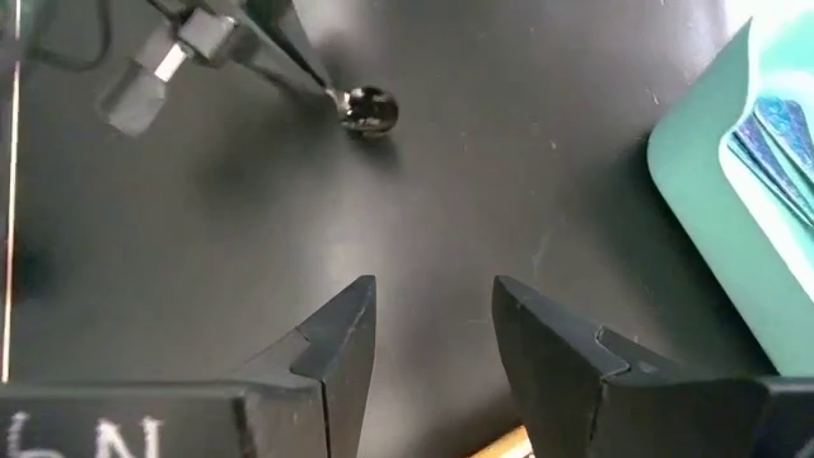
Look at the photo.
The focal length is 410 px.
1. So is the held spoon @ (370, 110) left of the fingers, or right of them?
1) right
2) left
2)
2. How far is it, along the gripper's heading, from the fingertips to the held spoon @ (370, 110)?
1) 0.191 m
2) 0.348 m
1)
